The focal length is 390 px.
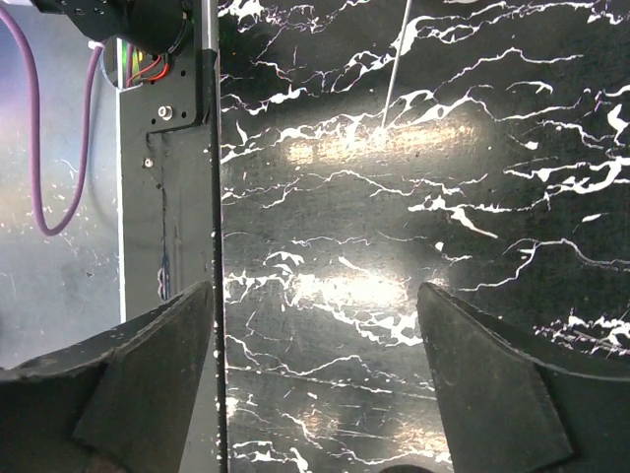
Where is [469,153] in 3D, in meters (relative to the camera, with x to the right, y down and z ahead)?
(0.107, -0.062, 0.273)

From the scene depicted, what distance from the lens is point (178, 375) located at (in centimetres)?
11.0

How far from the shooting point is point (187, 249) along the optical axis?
37.7cm

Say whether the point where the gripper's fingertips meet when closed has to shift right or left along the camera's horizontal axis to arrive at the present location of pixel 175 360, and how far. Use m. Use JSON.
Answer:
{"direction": "left", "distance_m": 0.039}

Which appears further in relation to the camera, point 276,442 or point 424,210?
point 276,442

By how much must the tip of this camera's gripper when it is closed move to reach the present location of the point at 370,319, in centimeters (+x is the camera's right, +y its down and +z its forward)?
(4.3, 4.3, 15.6)

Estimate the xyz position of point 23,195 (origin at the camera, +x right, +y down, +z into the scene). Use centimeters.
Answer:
(-37.9, -5.8, 48.9)

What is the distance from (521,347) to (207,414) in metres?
0.356

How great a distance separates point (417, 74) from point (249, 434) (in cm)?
33.9

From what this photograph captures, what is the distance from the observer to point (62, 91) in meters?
0.455

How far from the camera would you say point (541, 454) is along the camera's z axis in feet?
0.223

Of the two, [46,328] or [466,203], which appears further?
[46,328]

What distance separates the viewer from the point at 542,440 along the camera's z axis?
0.217 ft

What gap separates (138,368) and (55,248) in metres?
0.469

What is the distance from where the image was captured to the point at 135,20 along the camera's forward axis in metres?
0.317

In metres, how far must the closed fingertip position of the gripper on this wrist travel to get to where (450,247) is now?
0.163

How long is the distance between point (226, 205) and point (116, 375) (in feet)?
0.961

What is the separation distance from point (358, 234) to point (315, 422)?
164 mm

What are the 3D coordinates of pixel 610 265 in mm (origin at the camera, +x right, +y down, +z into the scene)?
(184, 16, 240)

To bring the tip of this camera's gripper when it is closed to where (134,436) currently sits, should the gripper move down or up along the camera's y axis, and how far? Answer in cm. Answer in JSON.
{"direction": "down", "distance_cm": 2.4}

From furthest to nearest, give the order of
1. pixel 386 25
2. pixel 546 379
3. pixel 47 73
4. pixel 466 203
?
pixel 47 73, pixel 386 25, pixel 466 203, pixel 546 379

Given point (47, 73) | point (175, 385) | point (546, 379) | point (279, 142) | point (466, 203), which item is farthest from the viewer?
point (47, 73)

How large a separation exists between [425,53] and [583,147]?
12.6 centimetres

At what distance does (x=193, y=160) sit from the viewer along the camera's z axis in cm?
37.3

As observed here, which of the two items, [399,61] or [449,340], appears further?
[399,61]

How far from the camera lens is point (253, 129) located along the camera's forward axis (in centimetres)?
34.7

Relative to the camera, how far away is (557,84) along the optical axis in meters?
0.250
